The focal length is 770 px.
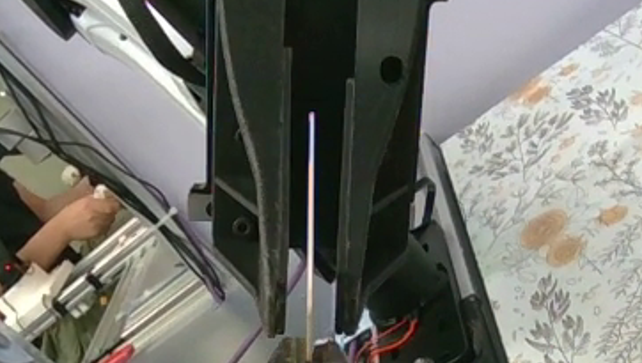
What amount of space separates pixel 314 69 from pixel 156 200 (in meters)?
0.677

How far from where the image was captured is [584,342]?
0.441m

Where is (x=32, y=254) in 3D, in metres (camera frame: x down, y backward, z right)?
(0.146, -1.519, -0.576)

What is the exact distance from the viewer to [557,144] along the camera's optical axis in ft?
2.112

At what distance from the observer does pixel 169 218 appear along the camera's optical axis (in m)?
0.893

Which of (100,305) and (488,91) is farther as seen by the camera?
(100,305)

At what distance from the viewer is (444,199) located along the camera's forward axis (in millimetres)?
706

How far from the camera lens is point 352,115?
22.1 cm

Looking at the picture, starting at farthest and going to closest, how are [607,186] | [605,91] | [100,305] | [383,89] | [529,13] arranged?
[100,305]
[529,13]
[605,91]
[607,186]
[383,89]

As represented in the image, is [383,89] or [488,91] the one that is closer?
[383,89]

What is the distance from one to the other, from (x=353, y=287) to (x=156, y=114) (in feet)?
2.277

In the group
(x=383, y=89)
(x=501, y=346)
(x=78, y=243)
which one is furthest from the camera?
(x=78, y=243)

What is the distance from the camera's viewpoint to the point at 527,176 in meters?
0.638

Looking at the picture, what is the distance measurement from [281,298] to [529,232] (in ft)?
1.359

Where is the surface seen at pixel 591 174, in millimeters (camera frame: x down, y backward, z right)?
(-4, -575, 202)

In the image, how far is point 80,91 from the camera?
0.846 meters

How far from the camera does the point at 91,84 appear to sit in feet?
2.761

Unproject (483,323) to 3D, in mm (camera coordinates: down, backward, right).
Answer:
(98, -523, 112)

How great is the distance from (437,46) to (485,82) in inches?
2.57

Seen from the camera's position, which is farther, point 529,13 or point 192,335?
point 192,335

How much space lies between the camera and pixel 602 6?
802 millimetres

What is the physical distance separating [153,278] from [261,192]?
0.996m

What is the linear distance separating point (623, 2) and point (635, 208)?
367mm
